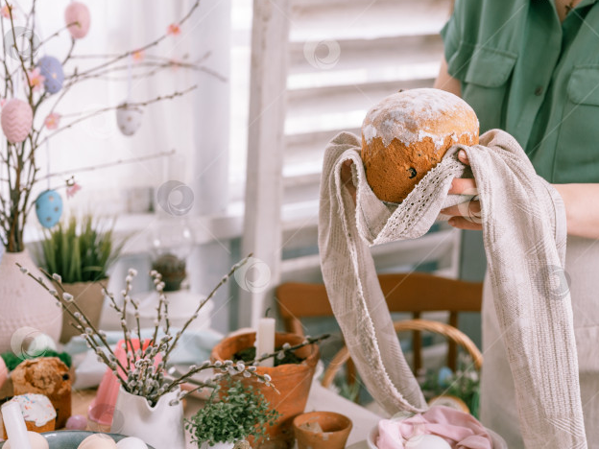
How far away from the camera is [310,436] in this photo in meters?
1.01

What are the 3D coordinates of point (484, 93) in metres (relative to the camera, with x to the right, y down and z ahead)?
(0.34, -0.24, 1.29)

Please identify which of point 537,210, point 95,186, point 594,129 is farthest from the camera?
point 95,186

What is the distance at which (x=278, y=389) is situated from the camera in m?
1.05

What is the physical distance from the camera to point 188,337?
1.42 metres

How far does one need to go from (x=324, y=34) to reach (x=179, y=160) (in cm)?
50

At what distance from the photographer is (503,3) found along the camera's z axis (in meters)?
1.27

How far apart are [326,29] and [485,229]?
3.71 feet

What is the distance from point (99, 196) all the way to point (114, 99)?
0.78 ft

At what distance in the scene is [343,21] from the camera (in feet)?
6.21

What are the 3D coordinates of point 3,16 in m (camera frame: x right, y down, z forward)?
(-0.53, -0.37, 1.26)

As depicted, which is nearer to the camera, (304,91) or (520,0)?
(520,0)

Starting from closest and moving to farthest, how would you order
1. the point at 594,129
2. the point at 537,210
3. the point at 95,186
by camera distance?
the point at 537,210, the point at 594,129, the point at 95,186

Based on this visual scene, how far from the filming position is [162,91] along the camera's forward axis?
1761 mm

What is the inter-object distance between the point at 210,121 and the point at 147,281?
0.45m

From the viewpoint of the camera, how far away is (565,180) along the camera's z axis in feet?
3.78

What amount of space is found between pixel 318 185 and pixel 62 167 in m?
0.72

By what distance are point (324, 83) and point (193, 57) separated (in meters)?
0.37

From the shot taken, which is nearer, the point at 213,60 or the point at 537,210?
the point at 537,210

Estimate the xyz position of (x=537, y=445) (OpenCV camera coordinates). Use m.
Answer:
(0.30, 0.28, 0.90)

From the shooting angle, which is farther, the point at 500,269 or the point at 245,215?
the point at 245,215

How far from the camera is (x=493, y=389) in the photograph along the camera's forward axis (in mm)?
1341

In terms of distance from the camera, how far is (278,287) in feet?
6.38
